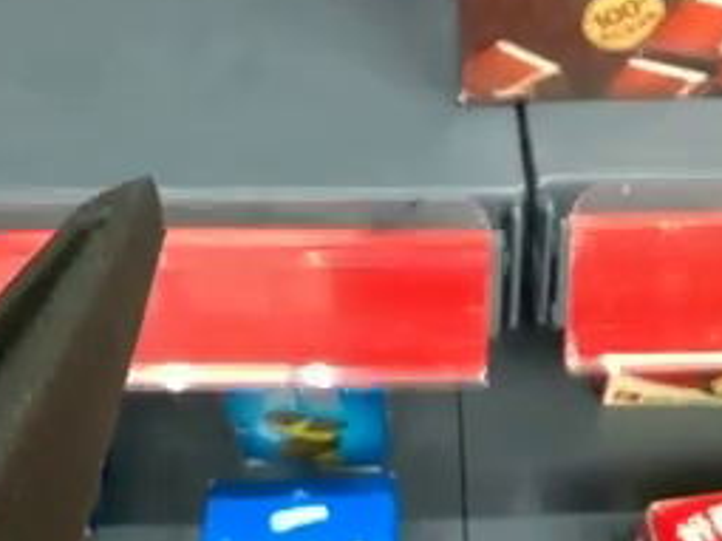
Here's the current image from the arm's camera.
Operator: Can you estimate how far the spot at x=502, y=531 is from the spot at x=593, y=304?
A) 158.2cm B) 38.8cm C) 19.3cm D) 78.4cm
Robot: B) 38.8cm
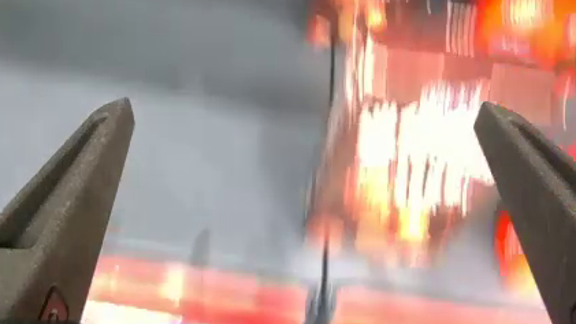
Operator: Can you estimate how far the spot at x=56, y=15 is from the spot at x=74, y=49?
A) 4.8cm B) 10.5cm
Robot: A) 4.8cm
